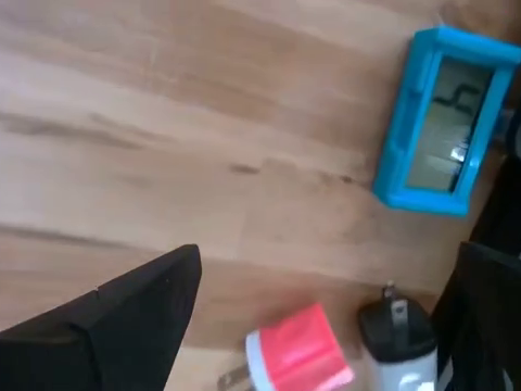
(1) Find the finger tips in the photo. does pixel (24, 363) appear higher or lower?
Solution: lower
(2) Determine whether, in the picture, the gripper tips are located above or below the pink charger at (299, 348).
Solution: above
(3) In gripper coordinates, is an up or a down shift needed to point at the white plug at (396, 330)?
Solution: down
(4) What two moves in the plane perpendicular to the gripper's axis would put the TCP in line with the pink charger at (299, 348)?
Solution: 1.2 centimeters left; 4.6 centimeters down
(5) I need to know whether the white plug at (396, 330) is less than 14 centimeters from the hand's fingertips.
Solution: yep
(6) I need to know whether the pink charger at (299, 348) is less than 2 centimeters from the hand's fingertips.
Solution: nope
